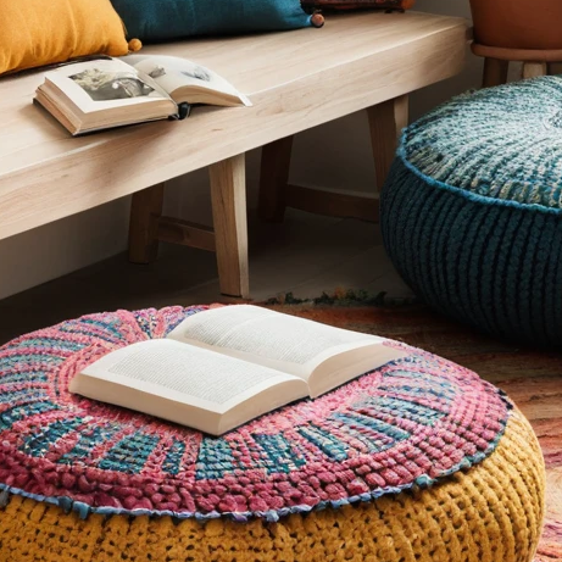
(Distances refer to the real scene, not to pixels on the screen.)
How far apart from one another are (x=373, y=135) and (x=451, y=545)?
68.0 inches

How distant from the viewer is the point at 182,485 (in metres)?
1.88

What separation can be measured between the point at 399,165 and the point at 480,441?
1159 mm

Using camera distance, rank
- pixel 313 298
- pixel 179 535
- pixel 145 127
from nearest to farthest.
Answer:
1. pixel 179 535
2. pixel 145 127
3. pixel 313 298

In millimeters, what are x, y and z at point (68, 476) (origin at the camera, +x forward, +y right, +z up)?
(1909, -244, -224)

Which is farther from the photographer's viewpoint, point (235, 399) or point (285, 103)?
point (285, 103)

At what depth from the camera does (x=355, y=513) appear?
1889 mm

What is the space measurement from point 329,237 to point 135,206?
0.48 meters

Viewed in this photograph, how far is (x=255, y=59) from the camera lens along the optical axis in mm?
3220

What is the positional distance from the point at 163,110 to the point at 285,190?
3.30ft

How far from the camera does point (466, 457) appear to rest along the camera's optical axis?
1.99 meters

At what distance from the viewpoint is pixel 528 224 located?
281cm

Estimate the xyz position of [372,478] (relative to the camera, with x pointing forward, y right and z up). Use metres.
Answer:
(1.91, 0.11, -0.23)

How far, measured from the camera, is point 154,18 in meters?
3.21

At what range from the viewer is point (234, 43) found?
3.34 metres

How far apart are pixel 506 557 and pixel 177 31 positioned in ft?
5.22

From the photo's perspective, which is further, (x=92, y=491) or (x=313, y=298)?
(x=313, y=298)

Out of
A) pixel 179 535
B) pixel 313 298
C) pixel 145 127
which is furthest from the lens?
pixel 313 298

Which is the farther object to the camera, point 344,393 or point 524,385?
point 524,385

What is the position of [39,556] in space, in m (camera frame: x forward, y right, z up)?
(1.88, -0.27, -0.31)

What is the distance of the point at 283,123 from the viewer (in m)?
3.08

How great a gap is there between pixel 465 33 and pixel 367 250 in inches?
20.8

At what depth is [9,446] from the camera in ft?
6.48
